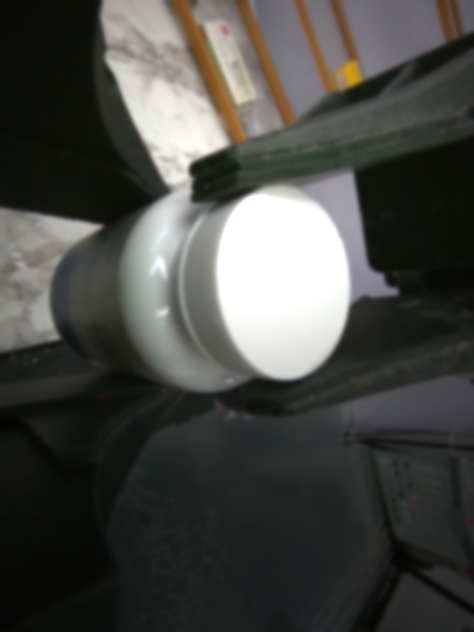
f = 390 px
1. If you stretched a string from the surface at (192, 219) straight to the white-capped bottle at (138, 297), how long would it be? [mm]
About 20mm.
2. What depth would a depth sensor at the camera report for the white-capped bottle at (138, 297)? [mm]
About 81mm.
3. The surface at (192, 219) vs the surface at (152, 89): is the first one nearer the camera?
Yes.
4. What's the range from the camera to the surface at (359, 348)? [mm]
About 89mm.
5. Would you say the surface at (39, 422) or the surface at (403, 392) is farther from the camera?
The surface at (403, 392).
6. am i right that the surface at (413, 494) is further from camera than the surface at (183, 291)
Yes.
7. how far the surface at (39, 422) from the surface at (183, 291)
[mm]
About 39mm.
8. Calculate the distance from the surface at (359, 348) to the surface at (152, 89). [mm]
About 516mm.
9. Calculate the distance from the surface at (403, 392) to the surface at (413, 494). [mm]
About 235mm.
